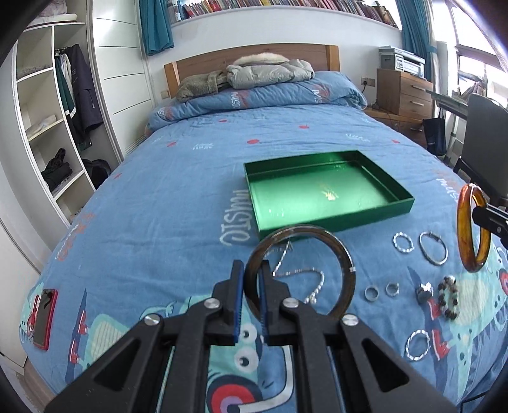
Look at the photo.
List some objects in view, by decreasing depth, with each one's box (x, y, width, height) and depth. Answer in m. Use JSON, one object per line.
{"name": "gray jacket", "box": [227, 59, 87, 30], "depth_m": 1.023}
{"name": "green tray", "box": [244, 151, 170, 88], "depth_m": 0.360}
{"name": "silver chain necklace", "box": [265, 241, 59, 63], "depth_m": 0.214}
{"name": "silver ring", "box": [364, 285, 15, 17], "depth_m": 0.196}
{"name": "silver ring", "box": [385, 282, 14, 15], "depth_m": 0.195}

